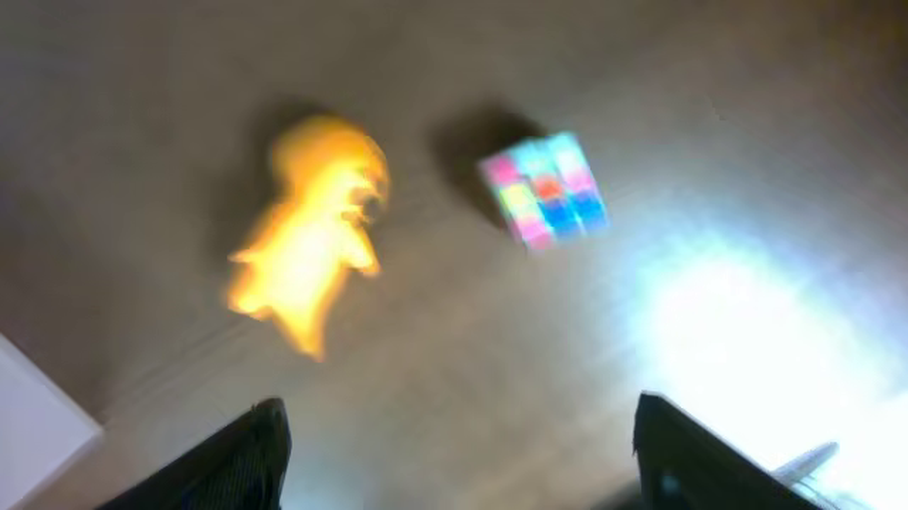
Is the colour cube at column 536, row 174 sitting left or right of the fingertips?
=> right
How far forward must the end effector still travel before its fingertips draw even with the colour cube at column 536, row 174 (centimetres)?
=> 20.2
how far is the orange rubbery toy animal at column 309, row 242 off the gripper centerline, left or right (centimetres)?
=> left 9.0
how far forward along the approach axis is the orange rubbery toy animal at column 309, row 242 relative to the finger tips
(in centimetres)
=> 19.7
